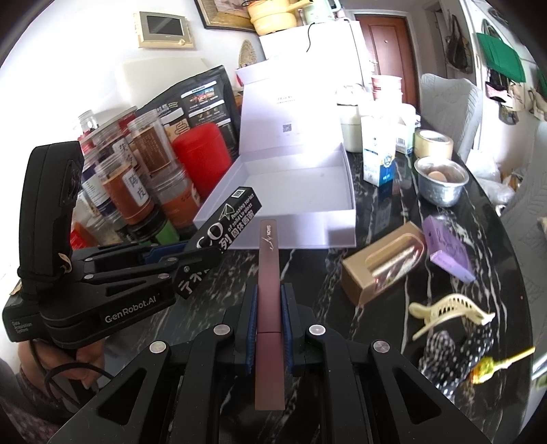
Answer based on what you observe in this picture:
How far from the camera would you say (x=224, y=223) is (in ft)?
0.60

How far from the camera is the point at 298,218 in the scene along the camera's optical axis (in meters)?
0.25

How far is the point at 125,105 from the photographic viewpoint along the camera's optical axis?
1.188 ft

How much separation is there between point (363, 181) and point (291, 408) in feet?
1.20

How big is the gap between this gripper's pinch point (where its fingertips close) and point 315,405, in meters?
0.12

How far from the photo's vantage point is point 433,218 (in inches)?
6.94

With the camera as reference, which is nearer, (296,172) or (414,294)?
(414,294)

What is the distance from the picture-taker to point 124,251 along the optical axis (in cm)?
14.9

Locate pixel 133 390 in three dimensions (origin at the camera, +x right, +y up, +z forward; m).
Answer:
(-0.044, -0.051, 0.043)

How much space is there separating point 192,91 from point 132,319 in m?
0.48

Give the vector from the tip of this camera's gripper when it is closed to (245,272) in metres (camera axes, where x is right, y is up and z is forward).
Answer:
(-0.032, -0.015, 0.148)

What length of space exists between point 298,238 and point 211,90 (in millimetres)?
394

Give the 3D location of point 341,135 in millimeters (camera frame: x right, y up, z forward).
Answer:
(143, 195, 368)

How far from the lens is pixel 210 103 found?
403 mm

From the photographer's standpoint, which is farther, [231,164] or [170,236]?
[231,164]

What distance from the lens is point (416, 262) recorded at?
19.0 cm

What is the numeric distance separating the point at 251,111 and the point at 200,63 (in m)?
0.39

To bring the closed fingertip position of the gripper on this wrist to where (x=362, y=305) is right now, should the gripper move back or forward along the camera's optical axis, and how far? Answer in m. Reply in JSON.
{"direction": "forward", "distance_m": 0.069}

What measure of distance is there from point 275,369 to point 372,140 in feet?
1.11

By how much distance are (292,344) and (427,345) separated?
0.15 metres

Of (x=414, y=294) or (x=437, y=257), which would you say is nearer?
(x=437, y=257)

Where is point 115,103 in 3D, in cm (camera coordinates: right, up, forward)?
(-37.8, 32.1, 34.0)

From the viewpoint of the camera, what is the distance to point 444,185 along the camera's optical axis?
0.22 m

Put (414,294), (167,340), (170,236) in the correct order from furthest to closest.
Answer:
1. (170,236)
2. (167,340)
3. (414,294)

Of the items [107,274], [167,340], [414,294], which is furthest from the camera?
[167,340]

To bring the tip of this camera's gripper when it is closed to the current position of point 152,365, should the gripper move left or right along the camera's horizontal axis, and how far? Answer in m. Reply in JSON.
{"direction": "left", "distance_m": 0.039}

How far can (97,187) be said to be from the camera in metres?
0.26
